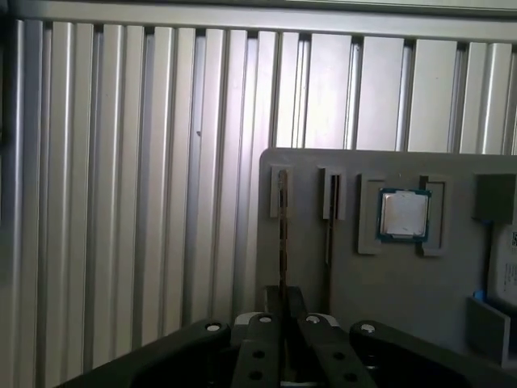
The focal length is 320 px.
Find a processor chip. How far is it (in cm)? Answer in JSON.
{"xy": [404, 214], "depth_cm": 22.6}
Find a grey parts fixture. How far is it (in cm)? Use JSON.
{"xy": [363, 299], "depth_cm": 24.1}
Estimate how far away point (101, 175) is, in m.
0.249
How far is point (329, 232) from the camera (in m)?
0.233
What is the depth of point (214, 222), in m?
0.248
